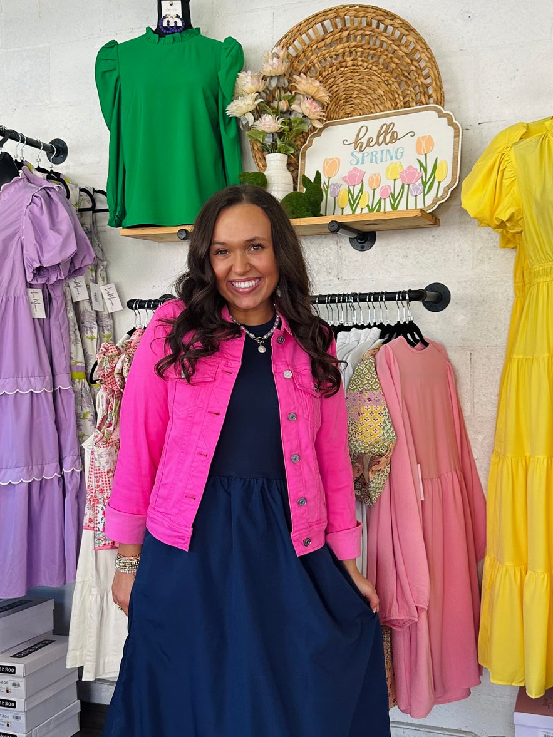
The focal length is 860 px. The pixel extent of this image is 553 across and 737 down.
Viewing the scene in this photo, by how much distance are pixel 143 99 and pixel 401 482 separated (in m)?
1.53

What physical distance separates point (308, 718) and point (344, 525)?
1.39ft

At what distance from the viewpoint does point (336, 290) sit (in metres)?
2.87

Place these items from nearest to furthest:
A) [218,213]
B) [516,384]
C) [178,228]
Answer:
1. [218,213]
2. [516,384]
3. [178,228]

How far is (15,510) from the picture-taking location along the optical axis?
2.85 meters

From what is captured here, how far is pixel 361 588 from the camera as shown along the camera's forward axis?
6.39ft

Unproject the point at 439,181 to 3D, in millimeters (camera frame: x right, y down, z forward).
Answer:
(485, -553, 2543)

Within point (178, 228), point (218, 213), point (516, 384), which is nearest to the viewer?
point (218, 213)

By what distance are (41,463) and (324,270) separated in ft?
3.81

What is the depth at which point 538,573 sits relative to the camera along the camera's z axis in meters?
2.19

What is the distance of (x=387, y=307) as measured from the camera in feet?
8.88

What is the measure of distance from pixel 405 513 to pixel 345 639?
1.81 ft

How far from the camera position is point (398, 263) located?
2776 mm

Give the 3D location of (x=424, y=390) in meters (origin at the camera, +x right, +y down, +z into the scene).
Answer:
(0.42, 0.06, 2.43)

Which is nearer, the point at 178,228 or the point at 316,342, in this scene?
the point at 316,342

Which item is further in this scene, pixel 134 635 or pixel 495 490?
pixel 495 490

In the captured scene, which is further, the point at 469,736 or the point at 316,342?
the point at 469,736

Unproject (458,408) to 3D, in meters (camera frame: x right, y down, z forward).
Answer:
(0.56, 0.13, 2.64)

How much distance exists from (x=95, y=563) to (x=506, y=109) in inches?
74.8

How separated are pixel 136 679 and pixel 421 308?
1460mm

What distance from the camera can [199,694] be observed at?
1788 mm

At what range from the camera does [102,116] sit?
10.4 feet

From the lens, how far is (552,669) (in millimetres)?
2227
